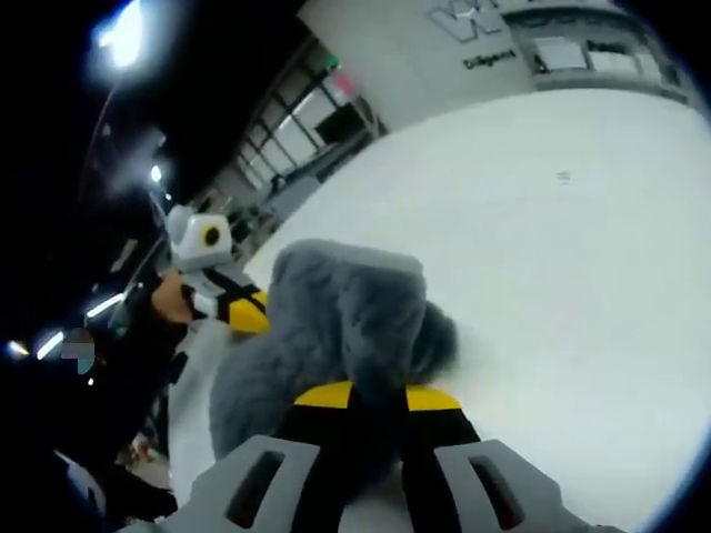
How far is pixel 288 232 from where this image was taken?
0.581 metres

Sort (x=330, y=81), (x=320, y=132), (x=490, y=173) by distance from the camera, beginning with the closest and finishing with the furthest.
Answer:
(x=490, y=173) < (x=330, y=81) < (x=320, y=132)

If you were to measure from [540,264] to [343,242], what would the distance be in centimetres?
25.3

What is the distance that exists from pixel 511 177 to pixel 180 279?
42.0 cm

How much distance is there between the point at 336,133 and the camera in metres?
3.155

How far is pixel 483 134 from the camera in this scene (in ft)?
1.121

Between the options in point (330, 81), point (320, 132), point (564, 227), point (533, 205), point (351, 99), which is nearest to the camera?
point (564, 227)

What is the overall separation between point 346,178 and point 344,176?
0.163 ft

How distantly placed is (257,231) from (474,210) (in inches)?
143.92

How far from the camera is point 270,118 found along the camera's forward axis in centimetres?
359.5

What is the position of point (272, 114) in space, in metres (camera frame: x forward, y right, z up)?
(3.516, -1.961, 3.229)

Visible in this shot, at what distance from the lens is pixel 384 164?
516 millimetres

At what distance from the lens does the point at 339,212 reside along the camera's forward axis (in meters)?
0.438

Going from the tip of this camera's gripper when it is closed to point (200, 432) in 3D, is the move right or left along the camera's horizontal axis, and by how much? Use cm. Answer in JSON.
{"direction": "left", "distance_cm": 25.5}

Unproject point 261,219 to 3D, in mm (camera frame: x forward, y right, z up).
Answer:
(3293, -1715, 915)

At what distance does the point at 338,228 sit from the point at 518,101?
603mm

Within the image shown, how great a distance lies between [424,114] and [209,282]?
253.0 cm

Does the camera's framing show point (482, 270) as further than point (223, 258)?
No

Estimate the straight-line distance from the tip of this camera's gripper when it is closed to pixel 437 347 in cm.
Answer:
3.4

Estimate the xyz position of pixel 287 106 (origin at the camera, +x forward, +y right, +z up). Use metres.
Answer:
(3.230, -1.544, 3.137)

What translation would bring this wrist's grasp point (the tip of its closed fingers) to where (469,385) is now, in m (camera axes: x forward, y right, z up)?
(-0.016, 0.042, -0.004)

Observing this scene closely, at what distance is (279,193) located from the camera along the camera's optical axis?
2.296 m

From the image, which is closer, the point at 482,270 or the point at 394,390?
the point at 394,390

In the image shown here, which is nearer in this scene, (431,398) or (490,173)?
(431,398)

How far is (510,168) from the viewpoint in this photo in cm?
22.5

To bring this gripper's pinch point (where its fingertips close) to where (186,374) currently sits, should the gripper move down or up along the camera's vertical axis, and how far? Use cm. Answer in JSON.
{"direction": "down", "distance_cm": 17.0}

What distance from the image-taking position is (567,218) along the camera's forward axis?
0.448 ft
